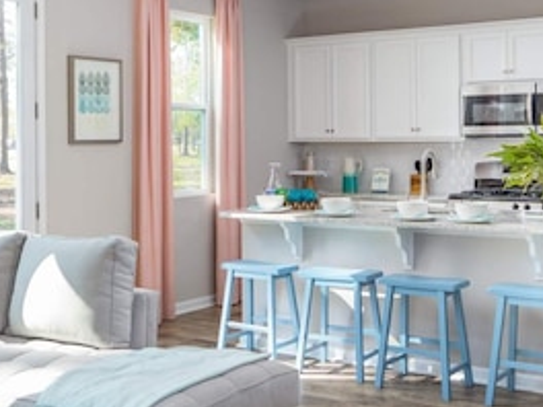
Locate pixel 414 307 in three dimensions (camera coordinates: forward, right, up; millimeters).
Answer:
(5446, 829, -607)

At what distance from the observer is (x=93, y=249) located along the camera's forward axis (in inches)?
156

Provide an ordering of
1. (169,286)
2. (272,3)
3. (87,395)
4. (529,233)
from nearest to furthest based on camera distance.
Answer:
(87,395), (529,233), (169,286), (272,3)

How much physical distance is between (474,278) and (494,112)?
2615 millimetres

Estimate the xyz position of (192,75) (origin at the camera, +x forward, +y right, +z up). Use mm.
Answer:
(7549, -638, 1023)

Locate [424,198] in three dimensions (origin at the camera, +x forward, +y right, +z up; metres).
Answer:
(7.82, 1.26, 0.04)

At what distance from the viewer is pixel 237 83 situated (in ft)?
25.5

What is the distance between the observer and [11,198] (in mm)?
5949

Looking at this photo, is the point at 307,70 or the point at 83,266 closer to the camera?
the point at 83,266

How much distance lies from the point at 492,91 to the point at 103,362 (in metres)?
5.03

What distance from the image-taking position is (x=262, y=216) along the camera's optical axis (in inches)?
222

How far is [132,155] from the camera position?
6836 millimetres

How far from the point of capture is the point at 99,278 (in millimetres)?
3910

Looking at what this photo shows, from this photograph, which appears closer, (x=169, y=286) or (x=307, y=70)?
(x=169, y=286)

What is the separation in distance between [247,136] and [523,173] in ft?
11.5

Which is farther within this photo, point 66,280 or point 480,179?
point 480,179

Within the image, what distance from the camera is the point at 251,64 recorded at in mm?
8114

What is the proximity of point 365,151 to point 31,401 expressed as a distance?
231 inches

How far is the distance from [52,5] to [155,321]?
2956 millimetres

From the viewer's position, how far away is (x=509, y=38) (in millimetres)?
7498

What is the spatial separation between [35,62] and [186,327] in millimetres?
2132

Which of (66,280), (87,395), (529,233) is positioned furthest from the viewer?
(529,233)

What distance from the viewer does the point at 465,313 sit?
5.30m
